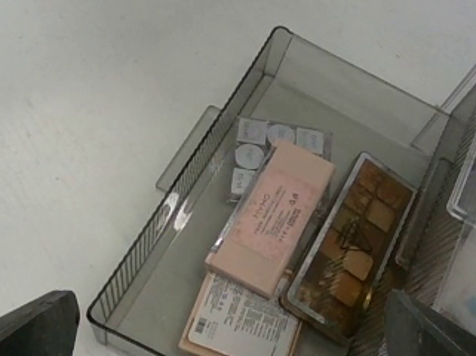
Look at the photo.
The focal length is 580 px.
The drawer at [143, 267] on the left side of the tool? Answer yes or no. yes
the depth at the drawer at [143, 267]? 0.367 m
